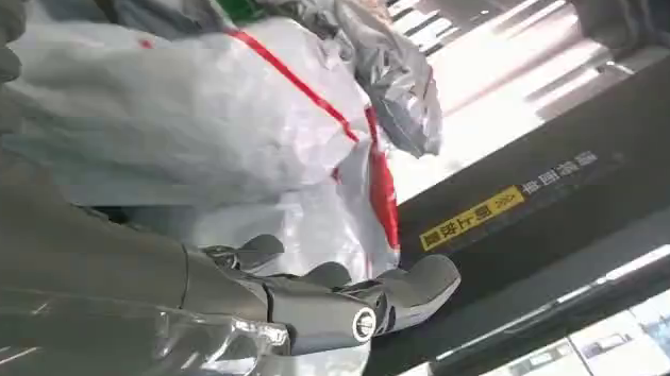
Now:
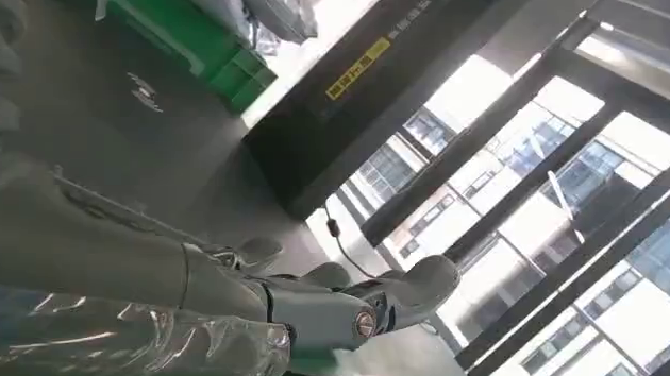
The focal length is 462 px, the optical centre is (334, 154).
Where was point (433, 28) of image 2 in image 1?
[592, 195]
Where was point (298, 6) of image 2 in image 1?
[423, 116]
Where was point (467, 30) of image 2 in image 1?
[647, 215]
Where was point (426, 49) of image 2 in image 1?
[575, 224]
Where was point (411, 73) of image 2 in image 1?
[542, 252]
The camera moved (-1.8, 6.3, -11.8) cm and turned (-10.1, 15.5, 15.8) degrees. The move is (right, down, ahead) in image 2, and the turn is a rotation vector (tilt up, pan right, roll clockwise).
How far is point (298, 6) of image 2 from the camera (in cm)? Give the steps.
Same point in image 1: (423, 116)
Lens distortion: small
Without the rotation = (423, 116) rotated by (10.1, -15.5, -15.8) degrees = (274, 27)
Shift in x = 274 - 298 = -24 px
Pixels from centre = 274 - 334 = -60 px
Depth = (focal length × move right - pixels from centre × move ahead) / shift = (462 × (-1.8) - (-60) × (-11.8)) / (-24) = (-831.6 - 708) / (-24) = -1539.6 / (-24) = 64.1 cm
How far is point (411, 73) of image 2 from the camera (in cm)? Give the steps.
Same point in image 1: (542, 252)
Lens distortion: small
Without the rotation = (542, 252) rotated by (10.1, -15.5, -15.8) degrees = (411, 127)
Shift in y = 127 - 73 = 54 px
Pixels from centre = 127 - 154 = -27 px
Depth = (focal length × move down - pixels from centre × move ahead) / shift = (462 × 6.3 - (-27) × (-11.8)) / 54 = (2910.6 - 318.6) / 54 = 2592 / 54 = 48.0 cm
